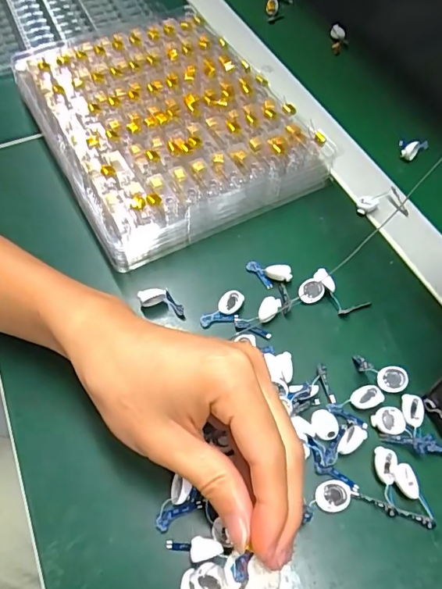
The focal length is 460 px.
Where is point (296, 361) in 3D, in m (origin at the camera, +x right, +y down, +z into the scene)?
(0.050, 0.044, 0.306)

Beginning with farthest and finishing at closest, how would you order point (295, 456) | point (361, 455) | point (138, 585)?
1. point (361, 455)
2. point (138, 585)
3. point (295, 456)

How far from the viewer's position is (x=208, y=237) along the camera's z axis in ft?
1.170

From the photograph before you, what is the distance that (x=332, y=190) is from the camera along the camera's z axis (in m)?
0.384

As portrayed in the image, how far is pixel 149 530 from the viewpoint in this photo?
0.822ft

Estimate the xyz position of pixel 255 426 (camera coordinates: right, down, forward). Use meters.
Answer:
(0.015, 0.057, 0.200)

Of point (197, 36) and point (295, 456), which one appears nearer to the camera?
point (295, 456)

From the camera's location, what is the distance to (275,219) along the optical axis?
372 mm

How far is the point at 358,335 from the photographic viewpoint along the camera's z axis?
31.8cm

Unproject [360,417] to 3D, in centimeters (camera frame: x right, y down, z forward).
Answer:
(8.5, 7.5, 28.3)

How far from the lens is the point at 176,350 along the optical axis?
0.215 m

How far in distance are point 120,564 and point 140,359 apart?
11.5 centimetres

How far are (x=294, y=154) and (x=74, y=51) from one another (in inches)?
9.55

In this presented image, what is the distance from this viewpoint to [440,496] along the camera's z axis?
263mm

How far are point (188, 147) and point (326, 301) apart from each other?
6.25 inches

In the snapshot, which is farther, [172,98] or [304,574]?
[172,98]

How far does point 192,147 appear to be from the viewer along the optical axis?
363 millimetres

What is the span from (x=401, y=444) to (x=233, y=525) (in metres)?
0.120

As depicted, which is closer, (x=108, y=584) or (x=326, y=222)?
(x=108, y=584)

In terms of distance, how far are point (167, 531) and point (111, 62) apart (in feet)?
1.309

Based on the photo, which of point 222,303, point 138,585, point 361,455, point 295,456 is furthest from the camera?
point 222,303

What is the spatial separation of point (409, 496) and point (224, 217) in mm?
224

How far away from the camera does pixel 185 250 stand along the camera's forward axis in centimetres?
35.1
